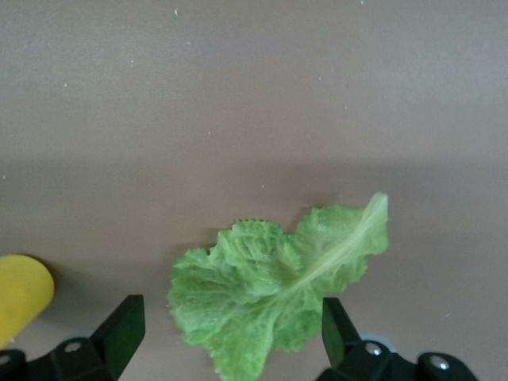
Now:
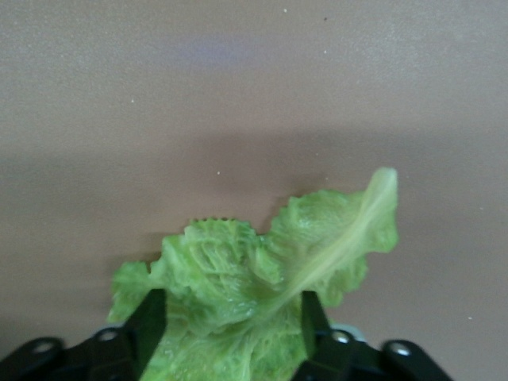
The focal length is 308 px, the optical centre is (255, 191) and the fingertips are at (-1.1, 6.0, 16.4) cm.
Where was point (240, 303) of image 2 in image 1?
[269, 282]
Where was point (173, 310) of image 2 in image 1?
[219, 286]
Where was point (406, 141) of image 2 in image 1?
[401, 173]
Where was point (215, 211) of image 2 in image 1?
[255, 214]
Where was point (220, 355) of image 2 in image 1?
[251, 321]
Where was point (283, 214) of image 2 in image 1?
[307, 220]
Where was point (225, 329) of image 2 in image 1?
[257, 300]
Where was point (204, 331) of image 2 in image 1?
[243, 300]
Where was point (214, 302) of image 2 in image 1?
[251, 279]
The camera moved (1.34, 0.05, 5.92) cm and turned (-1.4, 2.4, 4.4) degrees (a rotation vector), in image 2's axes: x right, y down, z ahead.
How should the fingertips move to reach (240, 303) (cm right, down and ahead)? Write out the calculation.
In image 1: (269, 282)
Lens distortion: small
Corrected for the turn = (269, 282) rotated by (1.4, -2.4, -4.4) degrees = (263, 273)
Disparity in y = 273 - 303 = -30 px
Pixels from centre = 273 - 191 = 82 px
Depth = (focal length × move down - pixels from centre × move ahead) / disparity = (308 × 0.05 - 82 × 5.92) / (-30) = (15.4 - 485.44) / (-30) = -470.04 / (-30) = 15.7 cm
Right of the camera = (x - centre x) × depth / focal length = (240 - 255) × 15.7 / 308 = -0.8 cm
Down from the camera = (y - centre y) × depth / focal length = (303 - 191) × 15.7 / 308 = 5.7 cm
From the fingertips = (right, down, depth) - fingertips = (-0.8, 5.7, 15.7) - (-1.1, 6.0, 16.4) = (0.3, -0.3, -0.7) cm
Between the fingers? yes
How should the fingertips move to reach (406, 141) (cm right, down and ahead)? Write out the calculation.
In image 1: (401, 173)
Lens distortion: small
Corrected for the turn = (401, 173) rotated by (1.4, -2.4, -4.4) degrees = (384, 155)
Disparity in x = 384 - 406 = -22 px
Pixels from centre = 384 - 255 = 129 px
Depth = (focal length × move right - pixels from centre × move ahead) / disparity = (308 × 1.34 - 129 × 5.92) / (-22) = (412.72 - 763.68) / (-22) = -350.96 / (-22) = 16.0 cm
Right of the camera = (x - centre x) × depth / focal length = (406 - 255) × 16.0 / 308 = 7.8 cm
Down from the camera = (y - centre y) × depth / focal length = (141 - 191) × 16.0 / 308 = -2.6 cm
From the fingertips = (right, down, depth) - fingertips = (7.8, -2.6, 16.0) - (-1.1, 6.0, 16.4) = (8.9, -8.6, -0.4) cm
Between the fingers? no
